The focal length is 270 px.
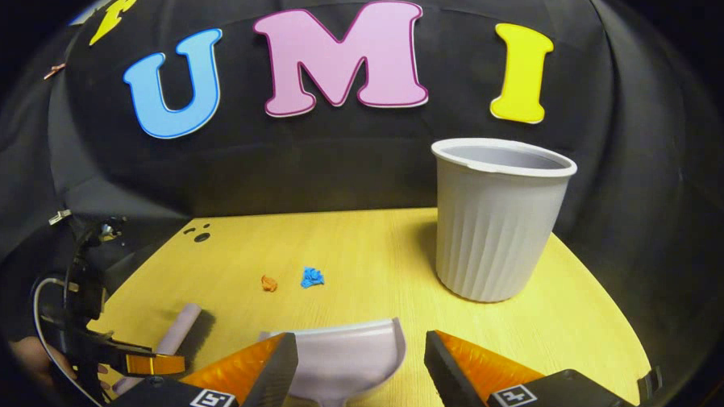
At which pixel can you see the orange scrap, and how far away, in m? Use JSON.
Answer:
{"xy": [268, 282], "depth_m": 0.426}

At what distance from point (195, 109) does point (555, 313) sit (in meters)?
0.917

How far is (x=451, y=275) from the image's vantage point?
1.248 feet

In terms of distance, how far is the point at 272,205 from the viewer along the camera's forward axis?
2.312 ft

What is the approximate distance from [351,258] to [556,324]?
41.9cm

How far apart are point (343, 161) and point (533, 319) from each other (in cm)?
56.6

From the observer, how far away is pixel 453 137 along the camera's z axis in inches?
23.81

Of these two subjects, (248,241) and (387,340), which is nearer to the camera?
(387,340)

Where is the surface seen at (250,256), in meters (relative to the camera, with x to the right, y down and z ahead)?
(-0.255, 0.134, 0.538)

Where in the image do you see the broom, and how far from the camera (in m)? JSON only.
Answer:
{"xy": [179, 329], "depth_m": 0.254}

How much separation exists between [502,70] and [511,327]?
63.9 cm

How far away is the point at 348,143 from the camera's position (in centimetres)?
61.8

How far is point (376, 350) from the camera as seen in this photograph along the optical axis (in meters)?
0.288

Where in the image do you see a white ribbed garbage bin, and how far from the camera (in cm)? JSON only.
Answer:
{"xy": [493, 223], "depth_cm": 31.0}

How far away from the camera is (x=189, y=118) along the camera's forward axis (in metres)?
0.533

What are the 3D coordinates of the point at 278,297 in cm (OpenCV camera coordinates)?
(-14.7, 18.5, 40.7)

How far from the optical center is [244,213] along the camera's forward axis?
2.365 ft

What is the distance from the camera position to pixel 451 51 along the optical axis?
487 mm

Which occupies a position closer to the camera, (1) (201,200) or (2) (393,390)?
(2) (393,390)

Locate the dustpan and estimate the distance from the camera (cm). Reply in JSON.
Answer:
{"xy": [344, 365], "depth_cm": 26.9}

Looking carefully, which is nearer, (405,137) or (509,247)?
(509,247)
